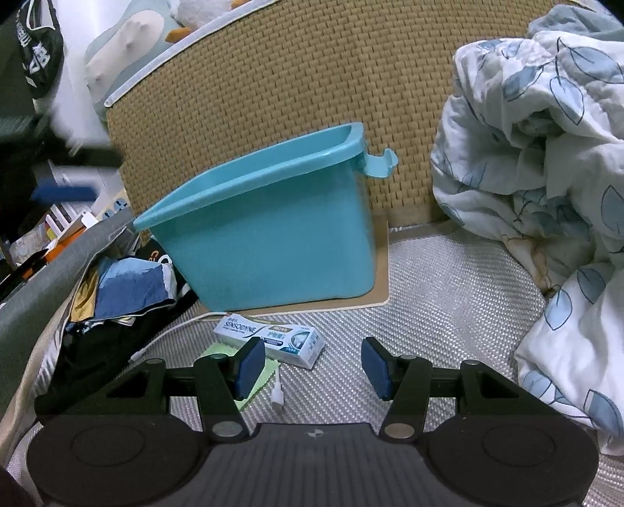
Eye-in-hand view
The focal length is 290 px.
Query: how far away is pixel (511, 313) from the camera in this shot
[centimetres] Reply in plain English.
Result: It's roughly 20.5 cm from the lens.
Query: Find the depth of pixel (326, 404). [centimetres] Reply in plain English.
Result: About 20.5 cm.
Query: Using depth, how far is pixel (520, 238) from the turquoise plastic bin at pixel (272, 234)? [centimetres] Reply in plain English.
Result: Straight line: 24.0 cm.
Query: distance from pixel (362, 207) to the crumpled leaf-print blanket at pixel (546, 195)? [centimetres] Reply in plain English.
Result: I'd say 17.0 cm.
